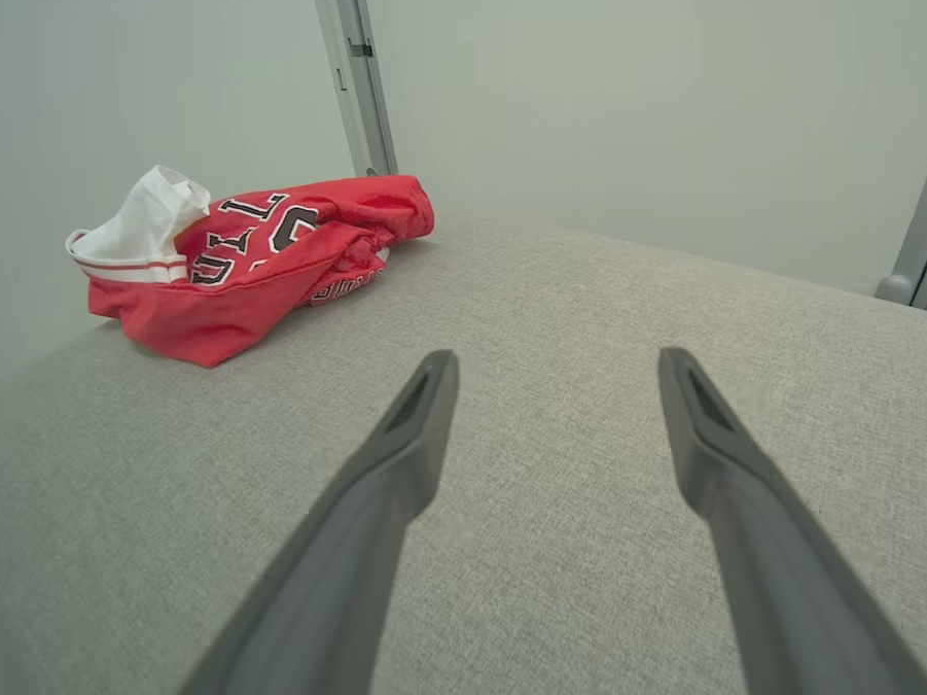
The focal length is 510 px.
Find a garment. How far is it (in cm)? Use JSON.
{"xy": [198, 266], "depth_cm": 38.3}
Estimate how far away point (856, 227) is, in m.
0.683
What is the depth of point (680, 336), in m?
0.342
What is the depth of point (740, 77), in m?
0.674
